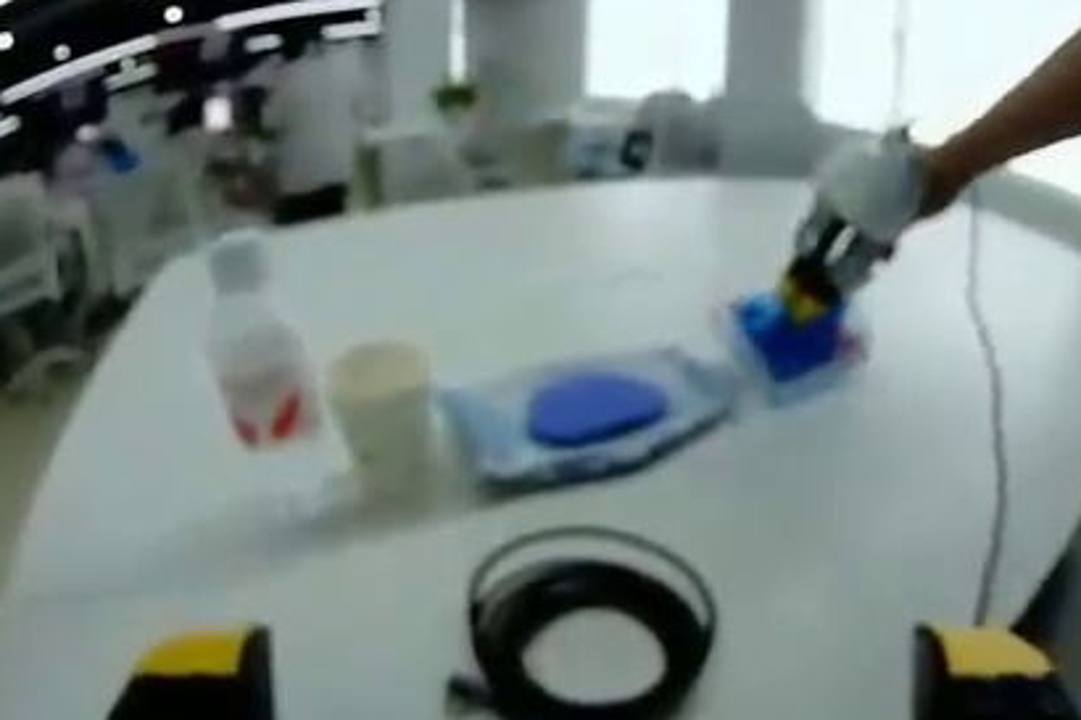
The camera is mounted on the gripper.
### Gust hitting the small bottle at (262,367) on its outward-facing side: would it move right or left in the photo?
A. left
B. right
B.

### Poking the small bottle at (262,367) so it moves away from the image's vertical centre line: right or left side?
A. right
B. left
A.

